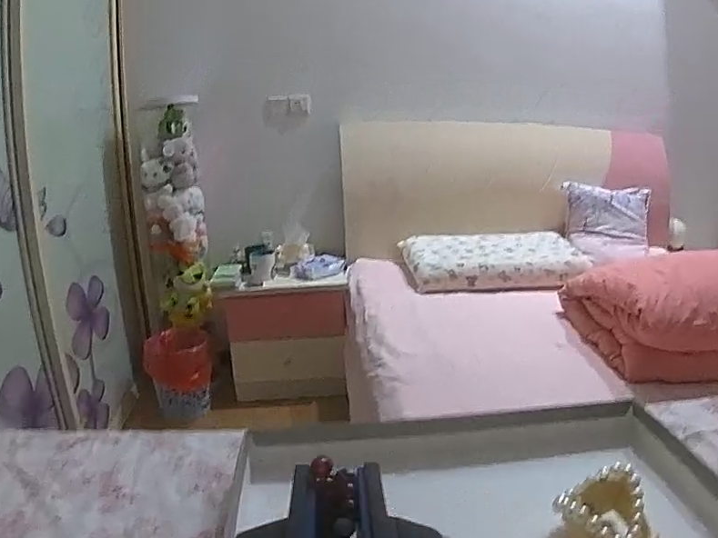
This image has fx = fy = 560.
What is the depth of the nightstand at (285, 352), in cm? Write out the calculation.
Real size ≈ 46.6 cm
Endpoints: (280, 277), (289, 398)
Size in pixels = √((289 − 280)² + (398 − 277)²) = 121 px
Distance = focal length × real size ÷ size in pixels = 560 × 46.6 ÷ 121 = 215.7 cm
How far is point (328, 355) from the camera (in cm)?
208.1
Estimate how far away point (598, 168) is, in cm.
213.1
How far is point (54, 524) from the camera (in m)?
0.36
